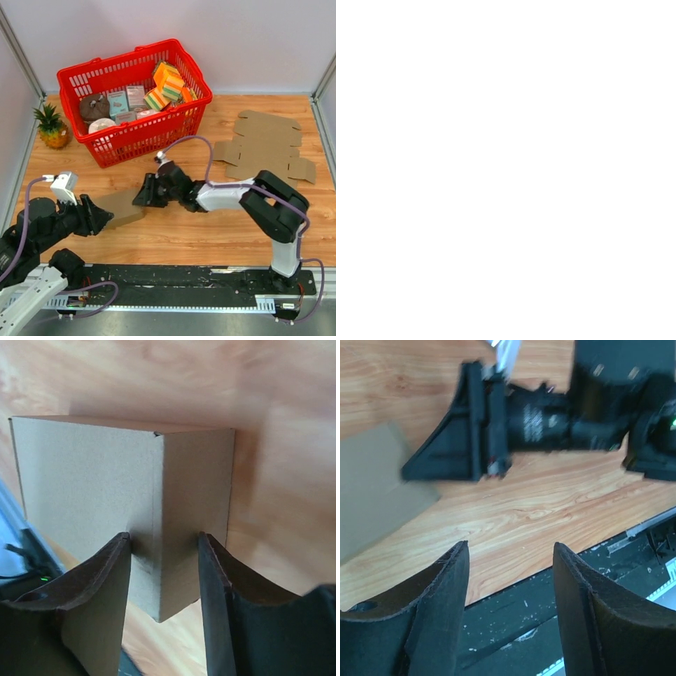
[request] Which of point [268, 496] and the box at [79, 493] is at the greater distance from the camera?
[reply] the box at [79, 493]
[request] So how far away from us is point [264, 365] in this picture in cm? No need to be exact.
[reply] 13 centimetres
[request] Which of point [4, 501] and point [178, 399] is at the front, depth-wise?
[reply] point [178, 399]
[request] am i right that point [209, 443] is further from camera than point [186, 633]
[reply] no
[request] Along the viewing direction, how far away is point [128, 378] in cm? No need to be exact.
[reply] 20 centimetres
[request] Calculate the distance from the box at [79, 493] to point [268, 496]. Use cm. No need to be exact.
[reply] 11 centimetres
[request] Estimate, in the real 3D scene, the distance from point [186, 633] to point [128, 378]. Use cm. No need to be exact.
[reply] 18 centimetres
